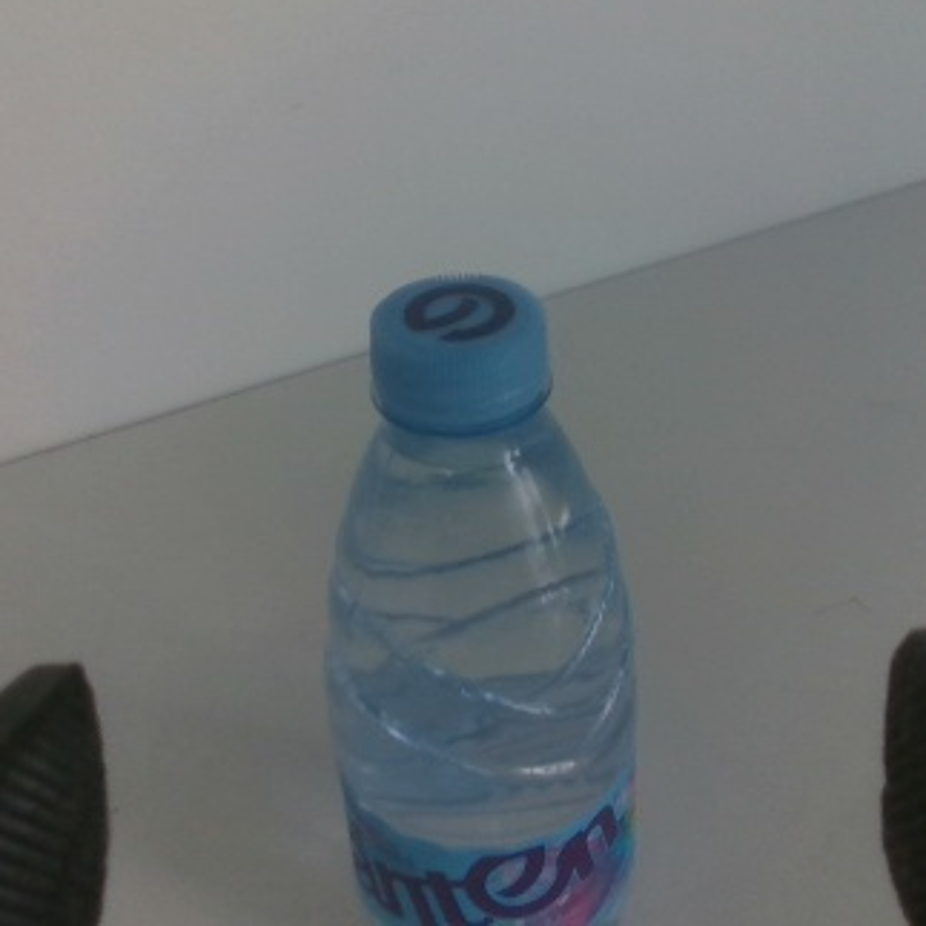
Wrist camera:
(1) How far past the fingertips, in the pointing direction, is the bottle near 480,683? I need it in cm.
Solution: 11.0
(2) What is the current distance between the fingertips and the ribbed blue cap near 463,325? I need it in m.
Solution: 0.116
